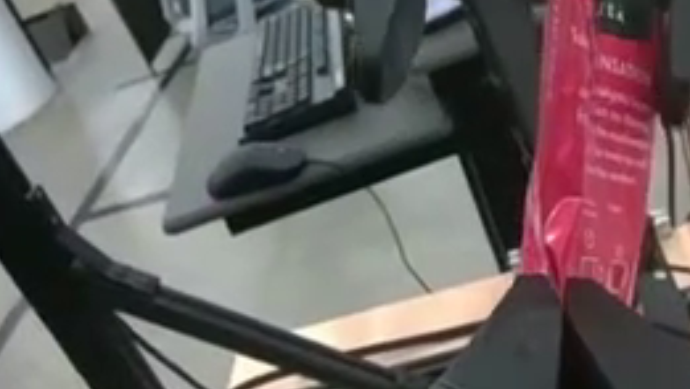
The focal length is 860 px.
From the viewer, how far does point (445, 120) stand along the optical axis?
1018 millimetres

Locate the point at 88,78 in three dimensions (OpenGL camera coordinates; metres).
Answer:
(-1.378, 0.643, -4.923)

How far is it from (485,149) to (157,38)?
344.5 centimetres

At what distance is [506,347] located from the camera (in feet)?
0.271

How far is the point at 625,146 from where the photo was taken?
12.3 centimetres

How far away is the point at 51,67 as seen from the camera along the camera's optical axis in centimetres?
516.5

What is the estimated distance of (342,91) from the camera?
43.09 inches

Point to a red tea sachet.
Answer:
(582, 128)

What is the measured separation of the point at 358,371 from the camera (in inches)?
25.94

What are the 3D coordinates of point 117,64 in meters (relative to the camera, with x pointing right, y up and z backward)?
(-1.226, 0.719, -4.923)

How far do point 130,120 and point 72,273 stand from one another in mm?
3599

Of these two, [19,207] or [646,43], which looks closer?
[646,43]

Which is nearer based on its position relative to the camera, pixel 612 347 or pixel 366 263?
pixel 612 347

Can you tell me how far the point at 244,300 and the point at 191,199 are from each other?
59.14 inches

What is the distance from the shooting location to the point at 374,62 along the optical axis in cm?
14.7

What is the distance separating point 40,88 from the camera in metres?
4.661

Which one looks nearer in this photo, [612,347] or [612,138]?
[612,347]

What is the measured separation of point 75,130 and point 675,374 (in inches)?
174.28
